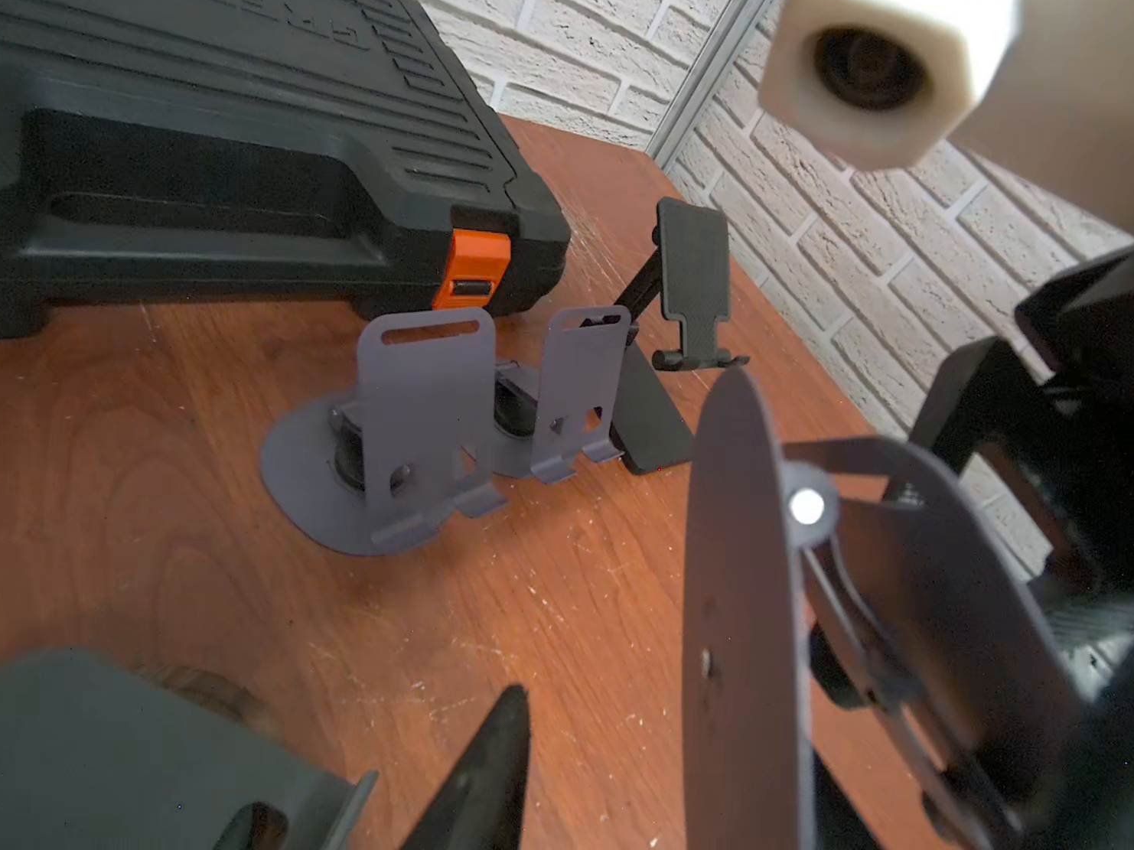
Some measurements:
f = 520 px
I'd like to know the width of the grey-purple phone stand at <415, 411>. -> I'd estimate 10.1 cm.
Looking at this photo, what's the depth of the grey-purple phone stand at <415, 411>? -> The camera is 19.8 cm from the grey-purple phone stand at <415, 411>.
